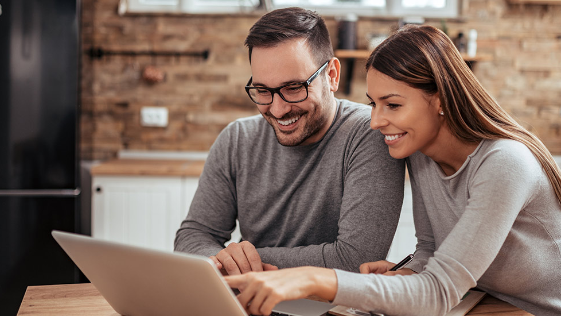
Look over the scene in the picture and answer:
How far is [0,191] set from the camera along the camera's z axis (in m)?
2.46

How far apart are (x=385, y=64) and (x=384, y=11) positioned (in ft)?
7.01

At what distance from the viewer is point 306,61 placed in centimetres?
136

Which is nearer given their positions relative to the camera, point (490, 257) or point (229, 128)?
point (490, 257)

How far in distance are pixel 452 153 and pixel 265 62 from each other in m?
0.49

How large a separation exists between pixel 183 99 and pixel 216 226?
5.74ft

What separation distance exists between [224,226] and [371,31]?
1965 millimetres

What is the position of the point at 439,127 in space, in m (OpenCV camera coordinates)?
(0.35, -0.07, 1.21)

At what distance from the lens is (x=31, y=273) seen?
8.23ft

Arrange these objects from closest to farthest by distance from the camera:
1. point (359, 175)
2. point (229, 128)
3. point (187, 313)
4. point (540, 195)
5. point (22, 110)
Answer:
point (187, 313) → point (540, 195) → point (359, 175) → point (229, 128) → point (22, 110)

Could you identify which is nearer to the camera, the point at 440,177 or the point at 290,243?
the point at 440,177

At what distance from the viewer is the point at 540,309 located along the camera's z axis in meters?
1.15

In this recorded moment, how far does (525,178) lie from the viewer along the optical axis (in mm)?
1025

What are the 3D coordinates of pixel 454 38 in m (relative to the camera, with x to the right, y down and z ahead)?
(0.99, -0.68, 3.10)

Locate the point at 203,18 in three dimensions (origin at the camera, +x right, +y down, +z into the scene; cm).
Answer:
(-43, -78, 309)

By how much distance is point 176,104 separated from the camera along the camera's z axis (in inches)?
124

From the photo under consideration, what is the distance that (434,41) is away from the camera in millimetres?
1168

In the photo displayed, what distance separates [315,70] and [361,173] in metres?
0.29

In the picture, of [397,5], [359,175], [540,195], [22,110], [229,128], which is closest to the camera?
[540,195]

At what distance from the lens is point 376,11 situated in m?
3.18

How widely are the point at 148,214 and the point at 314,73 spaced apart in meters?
1.53

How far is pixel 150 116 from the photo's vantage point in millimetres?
3107

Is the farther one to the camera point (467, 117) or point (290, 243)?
point (290, 243)
